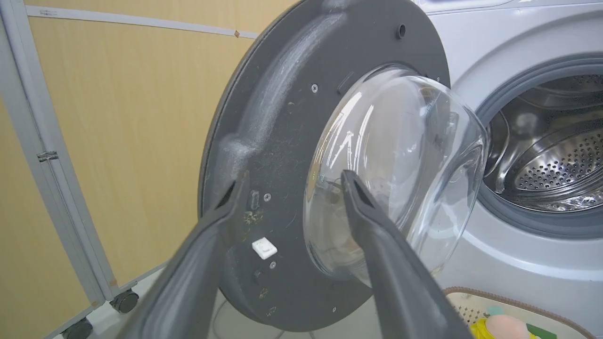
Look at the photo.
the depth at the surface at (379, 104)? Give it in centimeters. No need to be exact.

23 centimeters

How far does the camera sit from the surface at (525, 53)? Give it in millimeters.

391 millimeters

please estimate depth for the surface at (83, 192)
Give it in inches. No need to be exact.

21 inches

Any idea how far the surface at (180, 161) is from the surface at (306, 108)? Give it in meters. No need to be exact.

0.63 meters

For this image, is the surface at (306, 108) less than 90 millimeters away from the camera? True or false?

false

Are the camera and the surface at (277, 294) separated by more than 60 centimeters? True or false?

false

